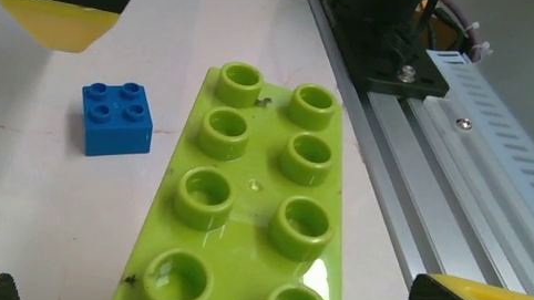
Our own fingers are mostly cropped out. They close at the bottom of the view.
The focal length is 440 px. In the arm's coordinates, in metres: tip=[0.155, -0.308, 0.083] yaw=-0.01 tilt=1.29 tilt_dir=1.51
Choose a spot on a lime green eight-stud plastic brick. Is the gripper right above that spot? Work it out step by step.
Lime green eight-stud plastic brick: at (245, 237)
Where the gripper would land: (213, 297)
Error right in the picture ≈ 0.000 m
Error up in the picture ≈ -0.007 m (as if seen from straight overhead; perspective puts the point's pixel above the landing spot)
Picture right, in the arm's axes = (cos(yaw), sin(yaw)) = (cos(-0.01), sin(-0.01)) = (1.000, -0.010)
Picture up, in the arm's axes = (-sin(yaw), cos(yaw)) = (0.010, 1.000)
Move = error right * picture right + error up * picture up = 0.000 * (1.000, -0.010) + (-0.007) * (0.010, 1.000) = (0.000, -0.007) m
Goal = tip + move = (0.155, -0.308) + (0.000, -0.007) = (0.155, -0.315) m
Distance to move = sqrt(0.000^2 + (-0.007)^2) = 0.007 m
Lined up (within 0.02 m)? 0.007 < 0.02, so yes
